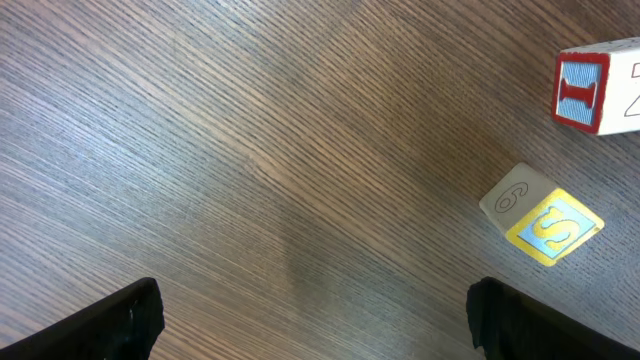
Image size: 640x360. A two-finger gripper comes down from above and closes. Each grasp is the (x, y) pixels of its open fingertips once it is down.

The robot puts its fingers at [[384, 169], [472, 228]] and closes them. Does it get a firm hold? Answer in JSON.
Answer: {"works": false, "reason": "finger_hits_object"}

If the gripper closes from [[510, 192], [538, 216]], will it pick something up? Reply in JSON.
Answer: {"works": false, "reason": "too_narrow"}

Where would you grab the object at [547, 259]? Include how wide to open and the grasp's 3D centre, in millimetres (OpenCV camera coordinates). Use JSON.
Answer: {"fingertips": [[447, 228], [605, 160]], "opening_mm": 76, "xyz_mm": [97, 8, 156]}

